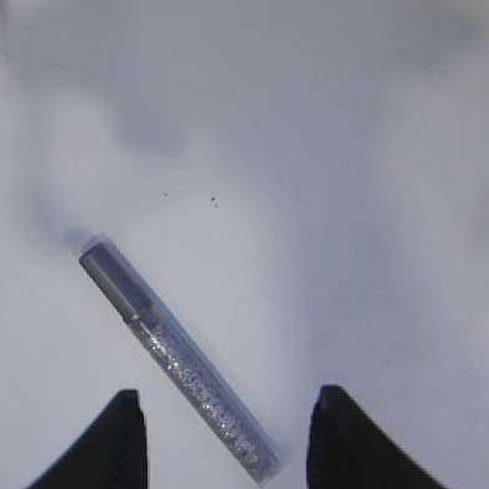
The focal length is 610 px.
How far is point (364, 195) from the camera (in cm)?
25.0
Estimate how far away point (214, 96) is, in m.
0.235
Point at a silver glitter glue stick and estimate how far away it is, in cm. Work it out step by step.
Pixel: (144, 313)
Endpoints: (91, 249), (274, 474)
Span in the image = √((274 - 91)² + (474 - 249)²) = 290 px
Physical span ≈ 12.8 cm
Depth = focal length × physical span / span in the image = 610 × 12.8 / 290 = 26.9 cm
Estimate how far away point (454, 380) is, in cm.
27.7
